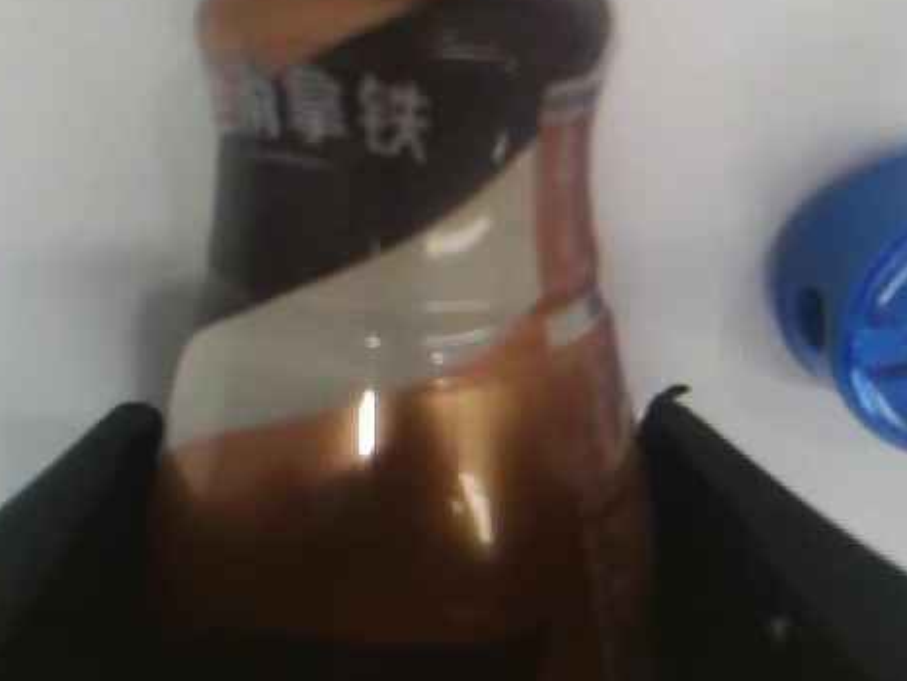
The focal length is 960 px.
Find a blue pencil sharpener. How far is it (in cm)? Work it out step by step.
Location: (890, 262)
Opposite edges: (887, 157), (887, 440)
Apparent size = 440 - 157 = 283 px
Actual size ≈ 3.4 cm
Distance = focal length × actual size / apparent size = 960 × 3.4 / 283 = 11.5 cm
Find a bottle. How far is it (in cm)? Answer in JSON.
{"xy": [404, 514], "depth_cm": 7.7}
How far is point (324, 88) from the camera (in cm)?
7.4
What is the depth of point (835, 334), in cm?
11.1
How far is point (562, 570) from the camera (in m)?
0.08
